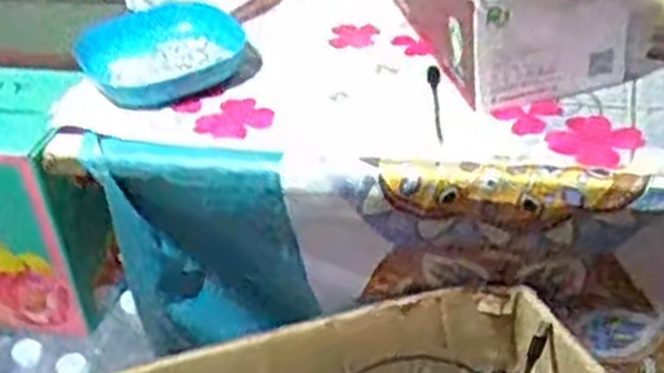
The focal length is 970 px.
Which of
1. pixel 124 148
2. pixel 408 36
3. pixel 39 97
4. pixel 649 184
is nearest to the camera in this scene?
pixel 649 184

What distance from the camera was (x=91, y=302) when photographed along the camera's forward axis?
1.005 meters

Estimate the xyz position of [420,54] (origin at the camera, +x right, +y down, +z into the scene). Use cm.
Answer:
(7.4, -11.1, 82.5)

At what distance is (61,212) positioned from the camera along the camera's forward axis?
93.3 cm

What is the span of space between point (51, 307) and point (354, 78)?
1.423 feet

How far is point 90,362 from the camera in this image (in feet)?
3.281

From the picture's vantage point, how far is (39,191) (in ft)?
3.006

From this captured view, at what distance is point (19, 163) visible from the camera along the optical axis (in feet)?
2.952

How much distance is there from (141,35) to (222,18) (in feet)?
0.241

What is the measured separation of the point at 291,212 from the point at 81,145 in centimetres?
17.4

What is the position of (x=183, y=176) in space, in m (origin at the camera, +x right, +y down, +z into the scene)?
(-0.116, -0.008, 0.749)

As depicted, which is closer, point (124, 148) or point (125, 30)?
point (124, 148)

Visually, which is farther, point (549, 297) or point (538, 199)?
point (549, 297)

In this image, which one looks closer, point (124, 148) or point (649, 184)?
point (649, 184)

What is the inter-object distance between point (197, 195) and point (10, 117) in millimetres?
298

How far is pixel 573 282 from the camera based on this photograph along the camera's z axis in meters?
0.764

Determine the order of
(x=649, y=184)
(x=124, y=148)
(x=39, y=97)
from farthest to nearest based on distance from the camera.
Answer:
1. (x=39, y=97)
2. (x=124, y=148)
3. (x=649, y=184)

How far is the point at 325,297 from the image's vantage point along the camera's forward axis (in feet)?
2.751

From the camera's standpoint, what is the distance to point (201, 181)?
749 millimetres

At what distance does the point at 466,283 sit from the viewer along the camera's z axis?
2.581 feet

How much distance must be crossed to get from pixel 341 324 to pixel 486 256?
0.132 metres

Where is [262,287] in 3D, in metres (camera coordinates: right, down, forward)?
(-0.061, 0.088, 0.836)

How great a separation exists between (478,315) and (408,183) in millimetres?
163
